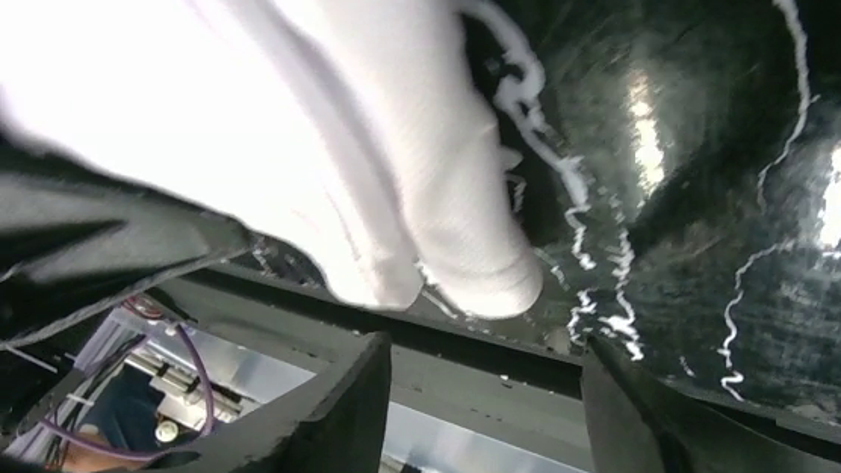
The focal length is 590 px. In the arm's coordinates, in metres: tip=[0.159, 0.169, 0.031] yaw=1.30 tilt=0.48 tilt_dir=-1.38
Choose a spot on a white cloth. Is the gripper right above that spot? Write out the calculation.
White cloth: pixel (253, 61)
Spot straight below the gripper: (526, 261)
Error right in the picture ≈ -0.048 m
Error up in the picture ≈ 0.068 m
Picture right, in the arm's axes = (cos(yaw), sin(yaw)) = (cos(1.30), sin(1.30)) = (0.267, 0.964)
Picture up, in the arm's axes = (-sin(yaw), cos(yaw)) = (-0.964, 0.267)
Move = error right · picture right + error up · picture up = -0.048 · (0.267, 0.964) + 0.068 · (-0.964, 0.267) = (-0.078, -0.028) m
Target = tip + move = (0.159, 0.169) + (-0.078, -0.028) = (0.081, 0.141) m
Distance to move = √((-0.078)² + (-0.028)²) = 0.083 m
Lined up (within 0.02 m)? 0.083 ≥ 0.02, so no
